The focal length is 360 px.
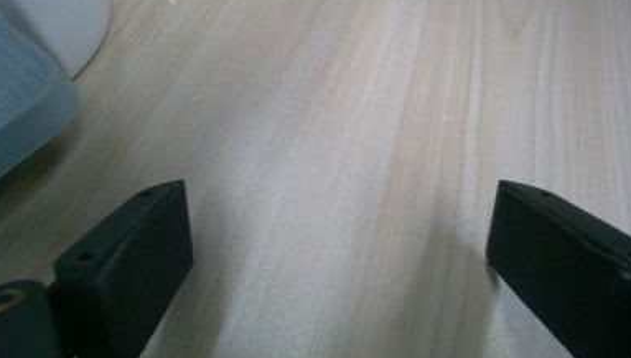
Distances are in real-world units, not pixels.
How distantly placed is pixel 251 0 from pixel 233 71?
41 millimetres

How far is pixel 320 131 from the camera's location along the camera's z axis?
12.2cm

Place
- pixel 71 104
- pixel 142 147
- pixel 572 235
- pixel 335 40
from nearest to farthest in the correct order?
pixel 572 235 → pixel 71 104 → pixel 142 147 → pixel 335 40

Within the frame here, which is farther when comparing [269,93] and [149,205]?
[269,93]

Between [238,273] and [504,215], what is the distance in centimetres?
7.0

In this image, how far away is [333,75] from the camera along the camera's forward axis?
0.13m

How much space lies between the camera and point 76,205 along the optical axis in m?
0.10

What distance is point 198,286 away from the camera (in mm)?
96

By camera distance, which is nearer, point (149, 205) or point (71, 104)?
point (149, 205)

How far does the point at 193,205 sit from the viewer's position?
10.7 centimetres

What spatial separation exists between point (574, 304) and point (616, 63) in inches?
4.95

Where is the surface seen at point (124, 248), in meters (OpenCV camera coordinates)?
(-0.033, 0.012, 0.060)

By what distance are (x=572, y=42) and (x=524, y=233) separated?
0.379ft

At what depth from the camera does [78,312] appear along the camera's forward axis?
5.5cm

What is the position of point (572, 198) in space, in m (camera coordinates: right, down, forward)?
(0.082, 0.006, 0.116)

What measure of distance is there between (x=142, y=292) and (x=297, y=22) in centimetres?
12.1

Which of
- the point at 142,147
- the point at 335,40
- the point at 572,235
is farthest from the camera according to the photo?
the point at 335,40

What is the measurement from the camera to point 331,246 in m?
0.10

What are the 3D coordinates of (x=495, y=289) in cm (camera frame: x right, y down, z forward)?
(5.0, 3.1, 10.1)

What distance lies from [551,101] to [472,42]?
38mm

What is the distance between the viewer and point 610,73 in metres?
0.14

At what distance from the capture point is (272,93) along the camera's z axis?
12.9 centimetres

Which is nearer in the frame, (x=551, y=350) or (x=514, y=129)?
(x=551, y=350)
